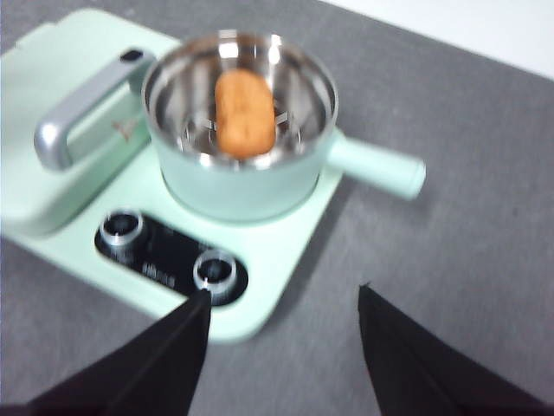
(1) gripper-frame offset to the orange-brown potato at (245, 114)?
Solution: left by 3.2 centimeters; up by 2.7 centimeters; forward by 22.2 centimeters
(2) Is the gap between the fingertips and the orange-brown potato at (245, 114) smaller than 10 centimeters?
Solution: no
